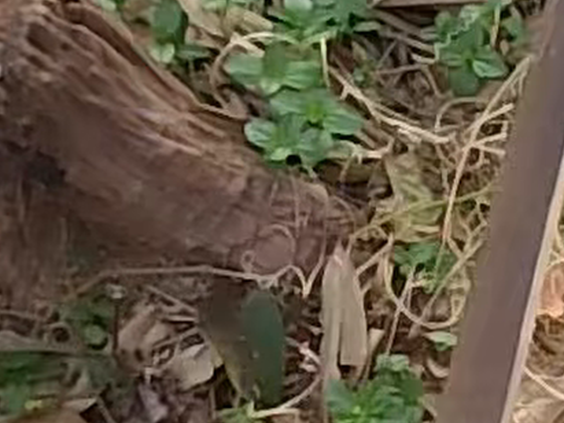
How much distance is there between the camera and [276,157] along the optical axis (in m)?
0.737

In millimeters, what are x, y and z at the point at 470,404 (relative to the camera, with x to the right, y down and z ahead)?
(52, 53, 289)

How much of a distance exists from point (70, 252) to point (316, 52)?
0.752 feet

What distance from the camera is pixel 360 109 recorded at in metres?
0.832

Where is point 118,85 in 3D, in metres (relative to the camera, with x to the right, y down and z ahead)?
(-0.100, -0.078, 0.664)

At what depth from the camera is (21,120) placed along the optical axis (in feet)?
2.053

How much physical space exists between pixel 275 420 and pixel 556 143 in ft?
1.580

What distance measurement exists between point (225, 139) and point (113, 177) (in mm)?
93

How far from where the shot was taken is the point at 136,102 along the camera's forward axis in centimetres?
68.4

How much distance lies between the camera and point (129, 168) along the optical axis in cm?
69.6

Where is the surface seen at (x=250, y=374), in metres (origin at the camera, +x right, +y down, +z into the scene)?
(-0.020, 0.110, 0.735)

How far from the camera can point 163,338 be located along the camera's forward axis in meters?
0.755

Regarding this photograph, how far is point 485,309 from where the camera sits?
291mm

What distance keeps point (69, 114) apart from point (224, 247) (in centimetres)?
15.7

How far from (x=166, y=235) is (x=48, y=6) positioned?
0.188 metres

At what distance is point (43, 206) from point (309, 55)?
22.6 cm

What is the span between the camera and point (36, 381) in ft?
2.485

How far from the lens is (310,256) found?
29.39 inches
